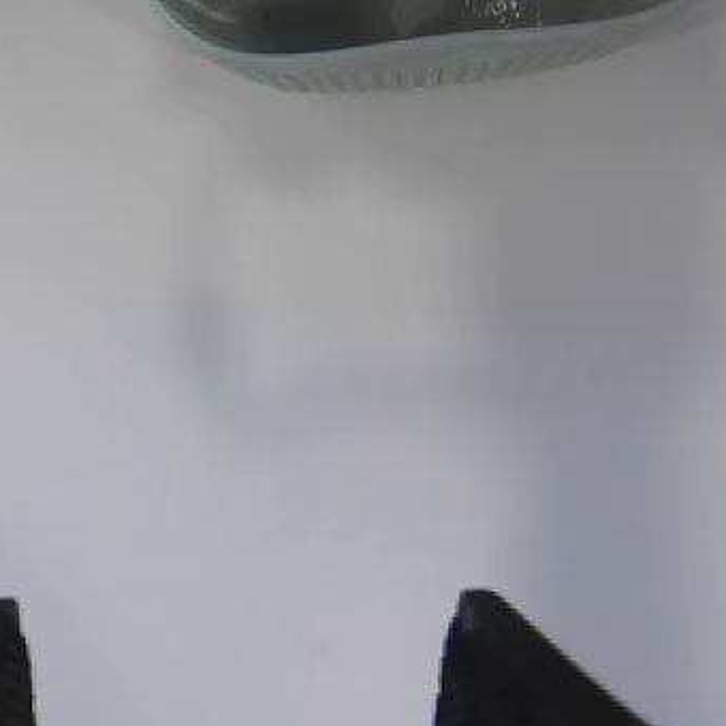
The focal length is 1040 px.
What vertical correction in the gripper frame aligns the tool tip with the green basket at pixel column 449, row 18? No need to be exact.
5 cm up.
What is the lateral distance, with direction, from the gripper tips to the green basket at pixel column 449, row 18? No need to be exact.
7 cm to the right.
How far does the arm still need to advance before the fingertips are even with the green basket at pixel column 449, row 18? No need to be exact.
About 25 cm.
